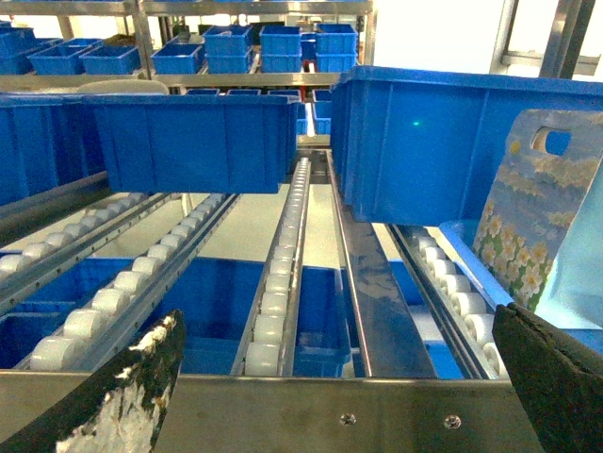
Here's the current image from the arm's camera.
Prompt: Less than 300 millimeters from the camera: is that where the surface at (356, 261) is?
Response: No.

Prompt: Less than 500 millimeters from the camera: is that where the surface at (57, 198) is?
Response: No.

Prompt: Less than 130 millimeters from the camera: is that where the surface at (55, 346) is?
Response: No.

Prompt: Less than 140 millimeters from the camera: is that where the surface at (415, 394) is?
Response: No.

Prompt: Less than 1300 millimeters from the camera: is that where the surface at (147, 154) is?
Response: Yes.

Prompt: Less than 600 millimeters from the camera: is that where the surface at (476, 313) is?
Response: Yes.

